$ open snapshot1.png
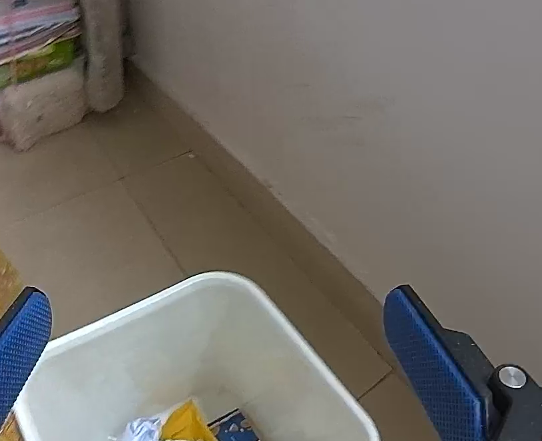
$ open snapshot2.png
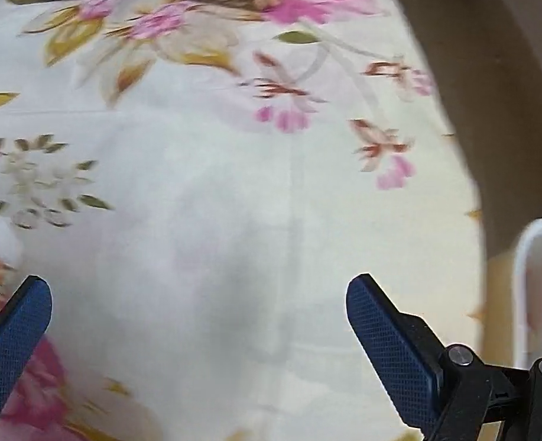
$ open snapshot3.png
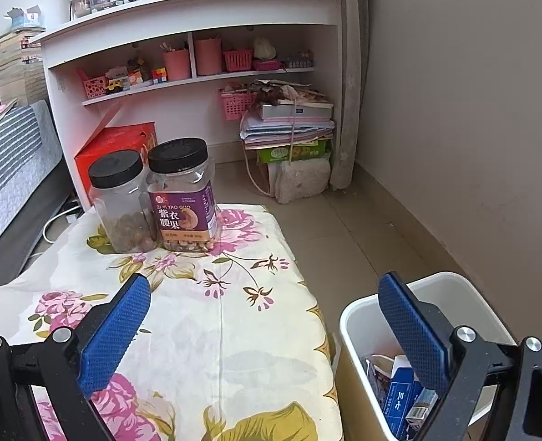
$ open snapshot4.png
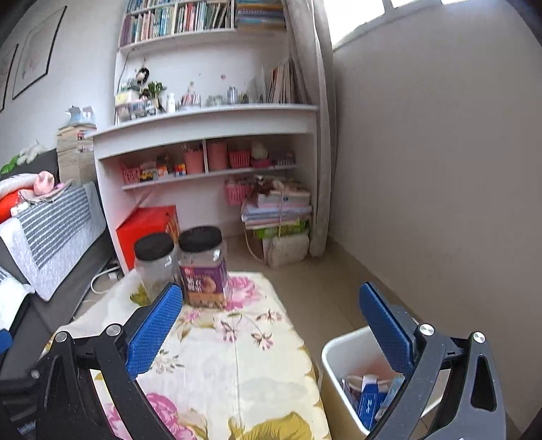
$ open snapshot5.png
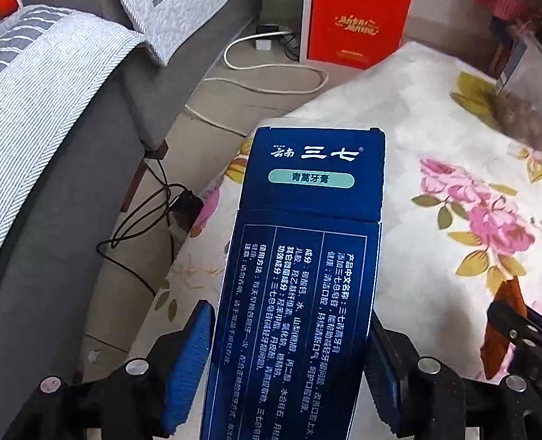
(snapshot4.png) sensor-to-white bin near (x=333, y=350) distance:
34.6 cm.
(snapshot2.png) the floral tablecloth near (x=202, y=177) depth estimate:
18.7 cm.
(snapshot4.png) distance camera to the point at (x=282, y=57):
104.0 cm.
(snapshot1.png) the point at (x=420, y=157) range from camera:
42.2 cm.
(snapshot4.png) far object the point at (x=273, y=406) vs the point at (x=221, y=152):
The point at (x=221, y=152).
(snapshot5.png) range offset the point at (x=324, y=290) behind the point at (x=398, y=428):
4.1 cm.
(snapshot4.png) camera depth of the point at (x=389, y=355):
6.8 cm.
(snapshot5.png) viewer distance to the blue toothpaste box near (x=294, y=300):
10.5 cm.
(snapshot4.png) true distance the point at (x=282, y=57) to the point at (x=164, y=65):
72.0 cm.
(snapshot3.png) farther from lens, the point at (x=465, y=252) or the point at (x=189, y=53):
The point at (x=189, y=53).
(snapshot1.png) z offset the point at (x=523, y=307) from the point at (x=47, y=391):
8.9 cm.
